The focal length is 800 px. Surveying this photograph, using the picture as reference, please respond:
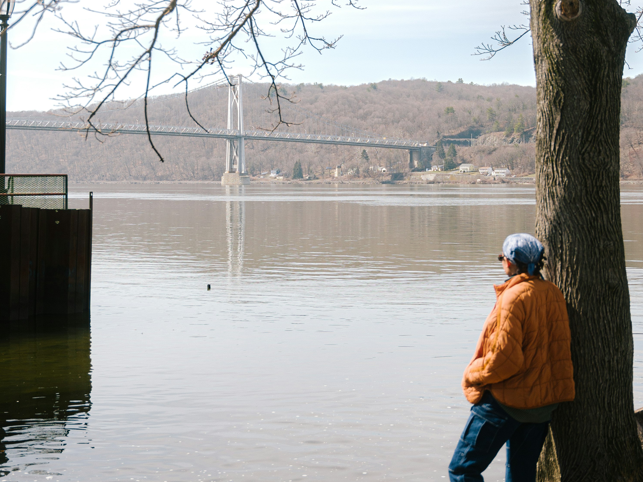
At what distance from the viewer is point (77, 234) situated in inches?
463

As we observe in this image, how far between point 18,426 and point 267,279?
34.5 ft

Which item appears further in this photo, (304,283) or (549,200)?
(304,283)

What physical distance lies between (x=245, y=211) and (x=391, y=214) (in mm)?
8534

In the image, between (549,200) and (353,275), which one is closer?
(549,200)

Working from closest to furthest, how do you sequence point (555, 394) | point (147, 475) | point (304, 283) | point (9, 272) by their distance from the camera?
point (555, 394)
point (147, 475)
point (9, 272)
point (304, 283)

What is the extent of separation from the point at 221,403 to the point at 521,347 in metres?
4.25

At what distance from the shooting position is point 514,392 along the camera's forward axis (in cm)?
380

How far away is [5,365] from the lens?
29.2ft

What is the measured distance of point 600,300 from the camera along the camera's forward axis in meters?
4.29

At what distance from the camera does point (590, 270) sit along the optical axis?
4284mm

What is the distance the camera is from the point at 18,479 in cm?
544

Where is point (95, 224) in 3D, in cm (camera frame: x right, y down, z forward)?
(-953, -68, 3368)

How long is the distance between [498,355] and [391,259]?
56.9ft

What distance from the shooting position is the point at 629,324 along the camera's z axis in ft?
14.6

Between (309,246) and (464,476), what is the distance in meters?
20.4

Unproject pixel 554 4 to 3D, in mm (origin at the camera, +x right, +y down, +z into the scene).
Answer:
(1227, -1249, 4271)

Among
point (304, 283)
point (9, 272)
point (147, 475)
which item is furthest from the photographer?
point (304, 283)

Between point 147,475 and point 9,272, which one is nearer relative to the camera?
point 147,475

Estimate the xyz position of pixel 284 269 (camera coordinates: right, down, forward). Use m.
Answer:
(-0.85, 0.67, 18.67)

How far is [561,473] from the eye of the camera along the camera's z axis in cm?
433

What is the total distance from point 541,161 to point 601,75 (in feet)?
1.76

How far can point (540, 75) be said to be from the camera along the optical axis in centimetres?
438
